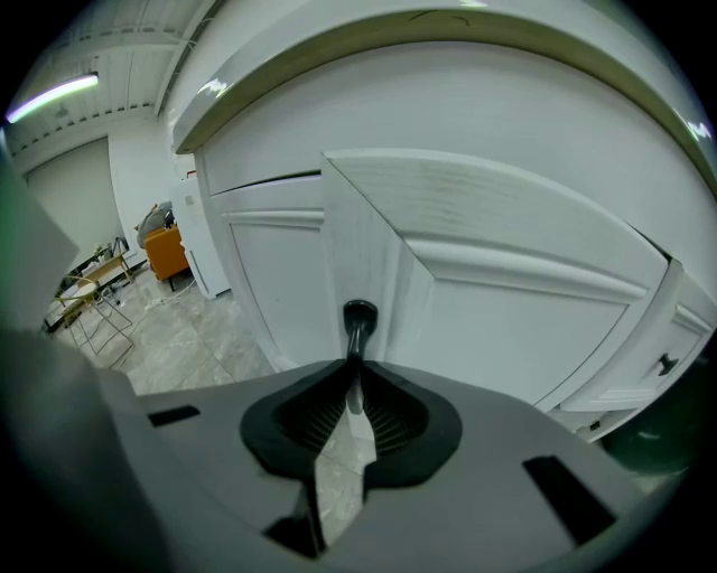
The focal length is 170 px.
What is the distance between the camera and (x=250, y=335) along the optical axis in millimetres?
783

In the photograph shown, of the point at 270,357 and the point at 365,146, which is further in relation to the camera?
the point at 270,357

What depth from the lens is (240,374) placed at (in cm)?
59.1

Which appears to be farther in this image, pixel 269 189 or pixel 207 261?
pixel 207 261

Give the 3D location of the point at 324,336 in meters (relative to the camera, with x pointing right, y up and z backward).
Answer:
(-0.053, -0.085, -0.253)

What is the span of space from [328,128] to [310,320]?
235mm

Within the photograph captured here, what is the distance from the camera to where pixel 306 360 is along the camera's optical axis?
1.135 feet

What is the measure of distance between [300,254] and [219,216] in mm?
194

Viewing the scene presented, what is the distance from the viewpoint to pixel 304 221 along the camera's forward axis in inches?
6.36

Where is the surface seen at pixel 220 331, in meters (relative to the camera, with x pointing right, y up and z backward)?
(-0.787, -0.286, -0.787)

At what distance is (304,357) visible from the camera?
1.118 ft

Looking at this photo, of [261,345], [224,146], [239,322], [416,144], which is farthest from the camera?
[239,322]

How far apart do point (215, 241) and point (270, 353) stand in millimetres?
333

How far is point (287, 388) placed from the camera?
6.5cm

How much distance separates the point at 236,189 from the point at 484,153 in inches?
10.40

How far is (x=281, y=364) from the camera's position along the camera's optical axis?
0.438 metres

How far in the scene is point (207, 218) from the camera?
251 millimetres
